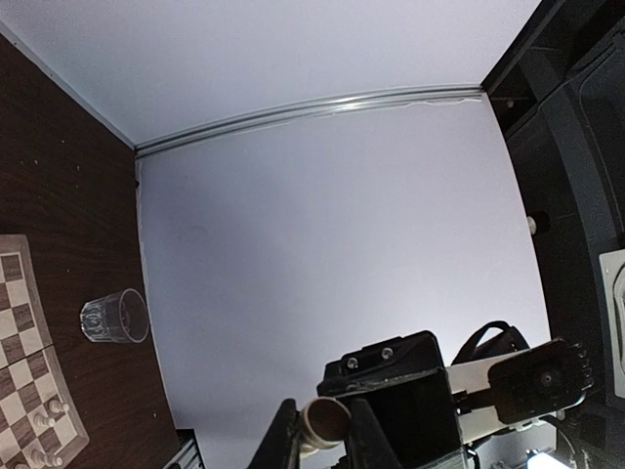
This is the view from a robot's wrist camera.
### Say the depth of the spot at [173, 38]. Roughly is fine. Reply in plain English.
The z-distance from the camera to the spot at [173, 38] is 0.44 m.

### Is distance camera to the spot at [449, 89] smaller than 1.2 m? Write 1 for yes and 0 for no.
1

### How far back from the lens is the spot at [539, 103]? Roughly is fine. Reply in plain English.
The estimated depth of the spot at [539, 103] from the camera is 1.77 m.

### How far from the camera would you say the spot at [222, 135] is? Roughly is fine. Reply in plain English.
Seen from the camera, the spot at [222, 135] lies at a depth of 0.77 m.

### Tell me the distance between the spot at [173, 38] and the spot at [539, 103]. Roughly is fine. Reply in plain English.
The distance of the spot at [173, 38] from the spot at [539, 103] is about 2.28 m.

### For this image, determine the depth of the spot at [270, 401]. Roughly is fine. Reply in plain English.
The spot at [270, 401] sits 0.68 m from the camera.

